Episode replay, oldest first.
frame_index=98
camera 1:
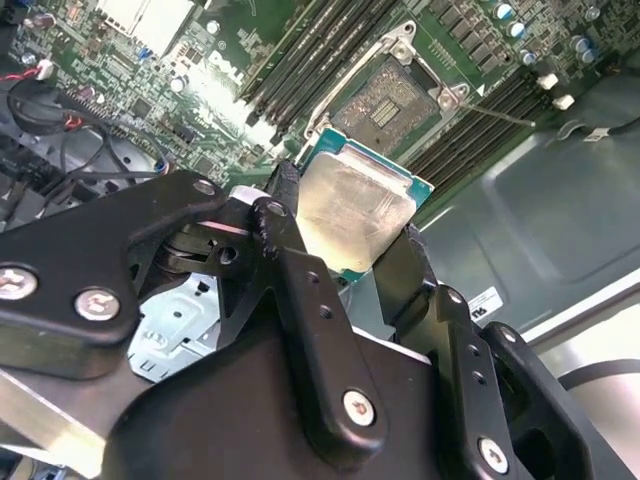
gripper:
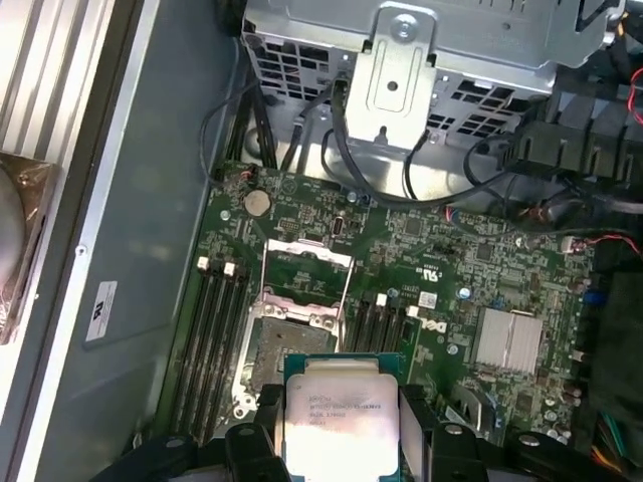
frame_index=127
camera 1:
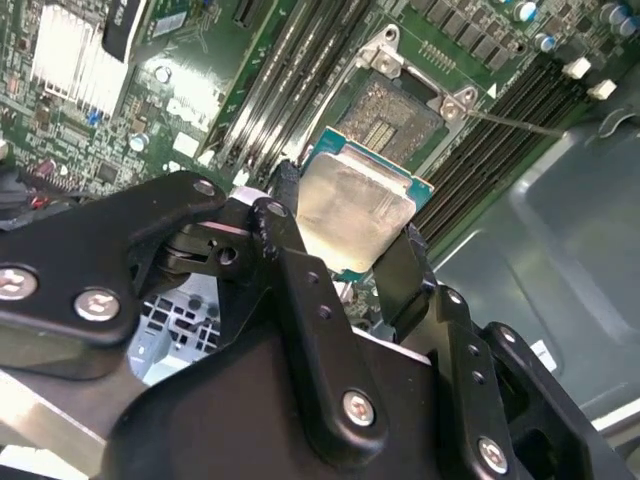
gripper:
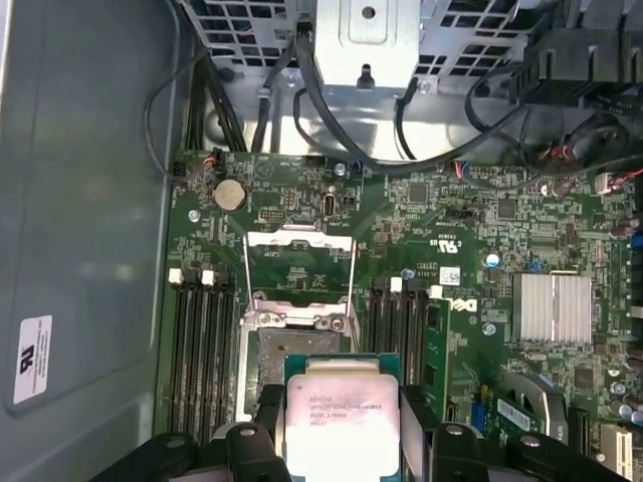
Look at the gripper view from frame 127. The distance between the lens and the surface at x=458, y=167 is 243 millimetres.
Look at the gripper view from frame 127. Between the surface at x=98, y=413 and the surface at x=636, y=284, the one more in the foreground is the surface at x=98, y=413.
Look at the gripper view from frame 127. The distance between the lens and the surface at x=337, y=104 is 280 millimetres.
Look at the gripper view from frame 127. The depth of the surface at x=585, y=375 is 249 millimetres.
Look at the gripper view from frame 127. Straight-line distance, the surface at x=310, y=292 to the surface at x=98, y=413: 132 millimetres.
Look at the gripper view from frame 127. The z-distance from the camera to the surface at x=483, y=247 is 257 millimetres.
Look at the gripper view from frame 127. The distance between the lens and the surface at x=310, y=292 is 257 millimetres.
